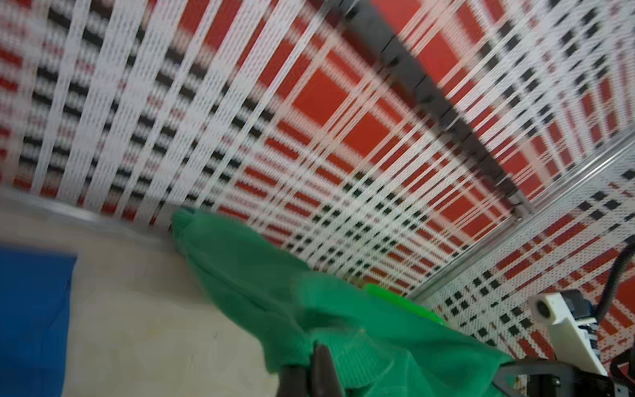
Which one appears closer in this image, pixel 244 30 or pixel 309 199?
pixel 244 30

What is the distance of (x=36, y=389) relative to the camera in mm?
235

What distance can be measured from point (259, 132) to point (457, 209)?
535mm

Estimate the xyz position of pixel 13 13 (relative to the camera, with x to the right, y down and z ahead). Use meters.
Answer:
(-0.324, -0.183, 0.281)

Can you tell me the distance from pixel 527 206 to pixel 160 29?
84.5cm

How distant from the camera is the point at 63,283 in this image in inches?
11.76

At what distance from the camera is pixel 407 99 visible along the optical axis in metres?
0.476

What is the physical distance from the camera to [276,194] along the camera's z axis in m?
0.546

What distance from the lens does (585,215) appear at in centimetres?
70.0

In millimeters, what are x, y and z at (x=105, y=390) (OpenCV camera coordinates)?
(-239, 202, 289)

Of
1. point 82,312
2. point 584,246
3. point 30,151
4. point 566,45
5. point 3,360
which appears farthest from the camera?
point 584,246

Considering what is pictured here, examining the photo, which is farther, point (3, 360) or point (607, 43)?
point (607, 43)

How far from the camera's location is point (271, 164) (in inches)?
19.56

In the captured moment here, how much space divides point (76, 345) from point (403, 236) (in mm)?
671

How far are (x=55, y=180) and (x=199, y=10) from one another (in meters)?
0.331

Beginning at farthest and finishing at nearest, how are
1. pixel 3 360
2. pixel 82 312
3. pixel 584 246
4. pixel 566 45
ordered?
pixel 584 246, pixel 566 45, pixel 82 312, pixel 3 360

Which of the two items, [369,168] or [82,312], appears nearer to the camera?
[82,312]

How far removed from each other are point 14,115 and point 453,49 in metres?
0.618

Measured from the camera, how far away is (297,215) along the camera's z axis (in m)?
0.597

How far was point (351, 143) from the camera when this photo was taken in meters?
0.510

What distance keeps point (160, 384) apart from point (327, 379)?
0.365 m

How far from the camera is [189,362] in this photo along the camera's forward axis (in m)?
0.366

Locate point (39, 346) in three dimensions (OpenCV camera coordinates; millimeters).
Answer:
(-284, 141, 260)
